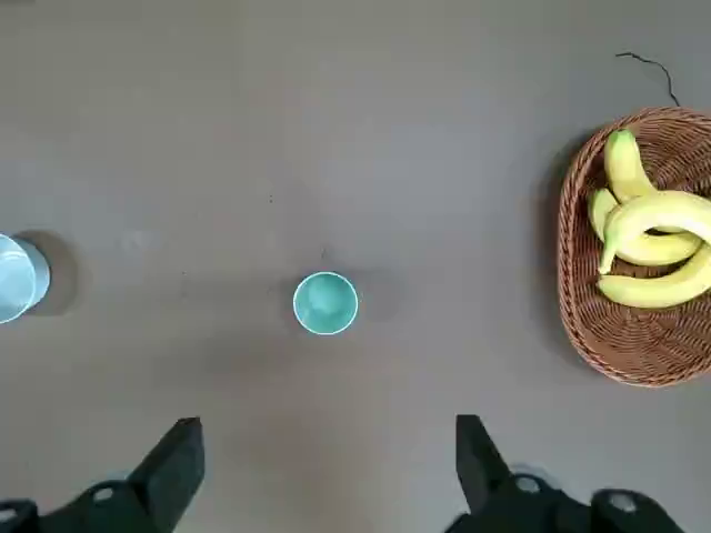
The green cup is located 42.9 cm from the end effector's fingertips.
